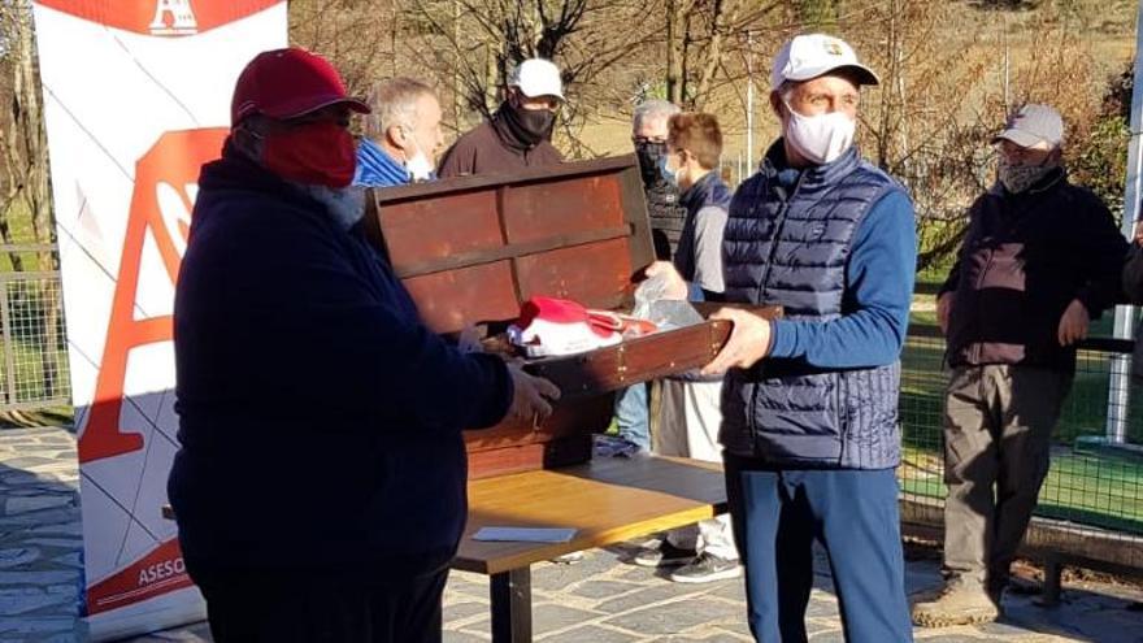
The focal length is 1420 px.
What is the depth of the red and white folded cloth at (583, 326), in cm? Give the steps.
Edge pixels: (508, 329), (658, 329)
Real span ≈ 38.8 cm
Apparent span = 658 - 508 = 150 px
Distance from the camera = focal length × real span / apparent span = 1420 × 38.8 / 150 = 367.3 cm
